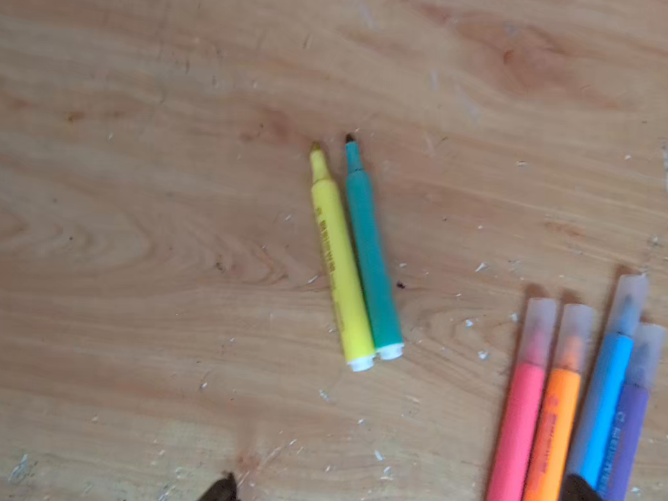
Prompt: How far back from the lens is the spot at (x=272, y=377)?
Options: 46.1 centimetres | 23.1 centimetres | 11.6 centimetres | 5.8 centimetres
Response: 23.1 centimetres

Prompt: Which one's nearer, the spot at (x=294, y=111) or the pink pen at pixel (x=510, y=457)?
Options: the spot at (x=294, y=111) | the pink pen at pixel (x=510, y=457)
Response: the pink pen at pixel (x=510, y=457)

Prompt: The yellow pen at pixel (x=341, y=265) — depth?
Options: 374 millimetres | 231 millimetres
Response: 231 millimetres

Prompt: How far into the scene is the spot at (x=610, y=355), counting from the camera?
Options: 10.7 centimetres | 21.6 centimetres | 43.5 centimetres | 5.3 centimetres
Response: 21.6 centimetres

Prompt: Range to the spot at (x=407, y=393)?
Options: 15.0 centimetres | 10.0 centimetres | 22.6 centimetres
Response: 22.6 centimetres

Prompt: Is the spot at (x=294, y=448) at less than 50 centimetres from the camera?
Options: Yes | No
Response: Yes

